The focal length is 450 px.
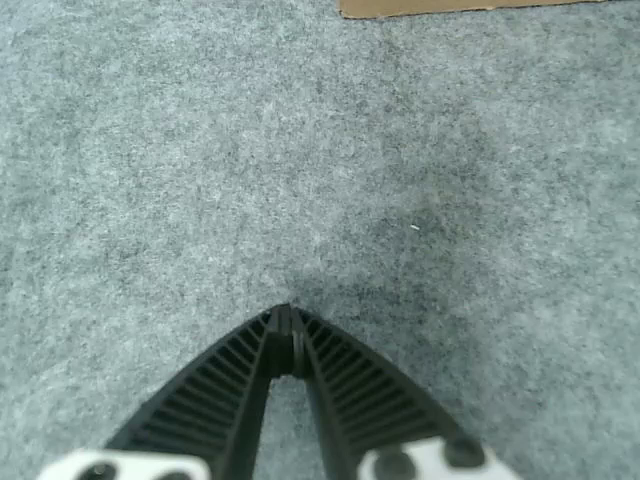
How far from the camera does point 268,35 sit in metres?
0.194

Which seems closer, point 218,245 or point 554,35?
point 218,245

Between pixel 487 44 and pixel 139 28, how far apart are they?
0.490 feet

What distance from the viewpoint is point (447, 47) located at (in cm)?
19.5

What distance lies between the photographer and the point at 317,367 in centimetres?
10.0

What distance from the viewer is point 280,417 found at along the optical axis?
0.483ft

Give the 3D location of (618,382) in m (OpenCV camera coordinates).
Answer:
(0.102, 0.048, 0.154)

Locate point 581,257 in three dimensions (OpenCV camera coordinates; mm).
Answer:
(97, 6, 167)

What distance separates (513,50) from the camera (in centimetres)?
19.5

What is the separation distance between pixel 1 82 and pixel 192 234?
0.105 m

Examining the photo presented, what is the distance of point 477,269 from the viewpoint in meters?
0.165

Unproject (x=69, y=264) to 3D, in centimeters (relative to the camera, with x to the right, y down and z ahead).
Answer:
(-8.8, 0.9, 16.1)

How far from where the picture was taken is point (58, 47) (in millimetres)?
189

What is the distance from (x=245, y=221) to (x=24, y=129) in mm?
95

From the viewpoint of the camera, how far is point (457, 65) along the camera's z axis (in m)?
0.192

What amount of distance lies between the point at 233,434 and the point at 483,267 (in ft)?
0.378

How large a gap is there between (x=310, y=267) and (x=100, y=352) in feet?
0.250

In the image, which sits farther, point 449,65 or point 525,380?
point 449,65

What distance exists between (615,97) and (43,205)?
23.1 cm

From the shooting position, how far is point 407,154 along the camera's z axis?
17.8 centimetres

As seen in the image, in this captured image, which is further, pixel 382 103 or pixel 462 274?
pixel 382 103

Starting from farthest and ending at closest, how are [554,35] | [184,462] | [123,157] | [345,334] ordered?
1. [554,35]
2. [123,157]
3. [345,334]
4. [184,462]

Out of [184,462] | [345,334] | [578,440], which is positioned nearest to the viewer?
[184,462]
